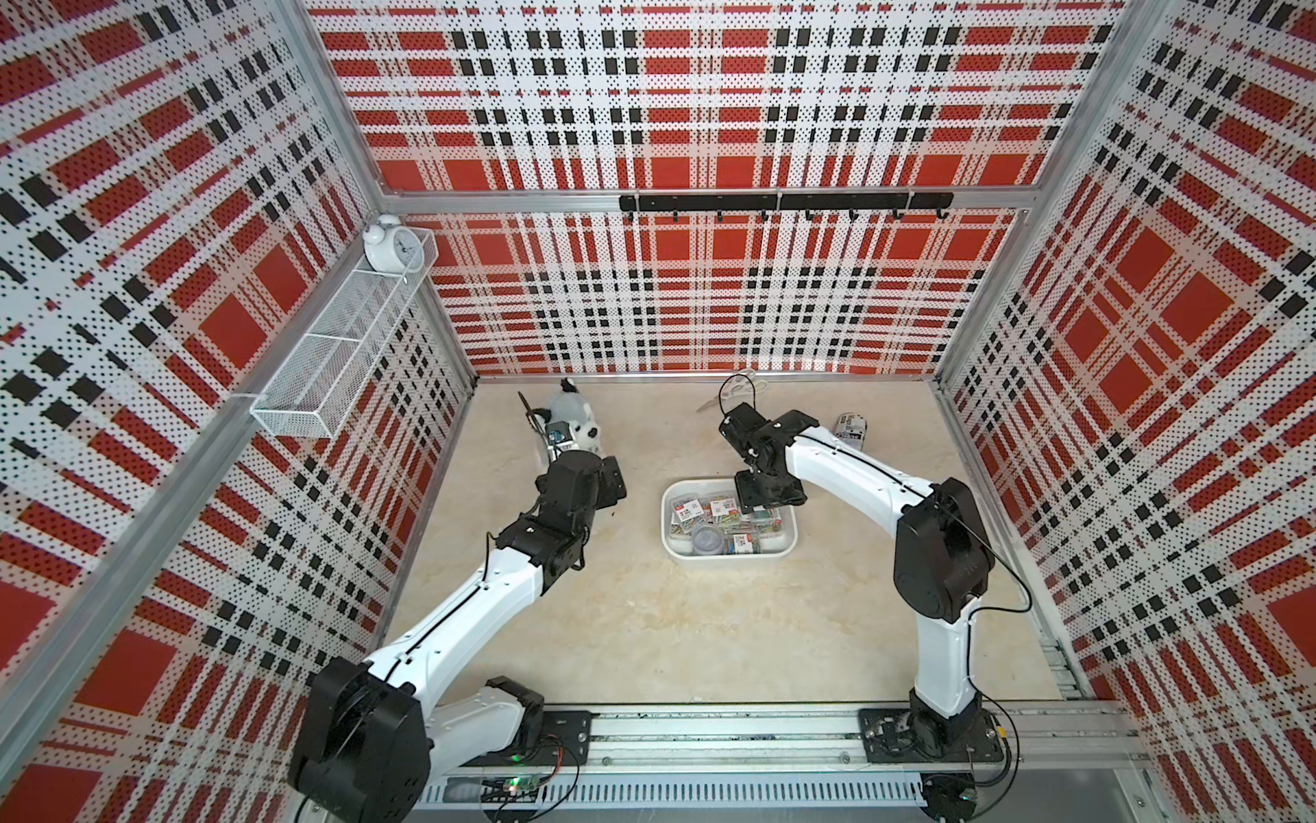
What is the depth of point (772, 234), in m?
1.002
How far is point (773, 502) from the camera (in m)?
0.814
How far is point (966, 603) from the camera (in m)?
0.550
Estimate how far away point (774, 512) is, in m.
0.960
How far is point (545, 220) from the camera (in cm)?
96.5
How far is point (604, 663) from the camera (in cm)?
82.3
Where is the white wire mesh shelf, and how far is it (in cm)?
(314, 395), 69.5 cm
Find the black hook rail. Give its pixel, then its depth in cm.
(761, 203), 90.4 cm
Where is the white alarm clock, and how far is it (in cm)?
(389, 247), 81.1 cm
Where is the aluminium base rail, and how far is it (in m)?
(728, 761), 0.741 m
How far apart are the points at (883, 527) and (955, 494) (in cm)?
8.1
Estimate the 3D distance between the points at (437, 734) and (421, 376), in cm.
78.4
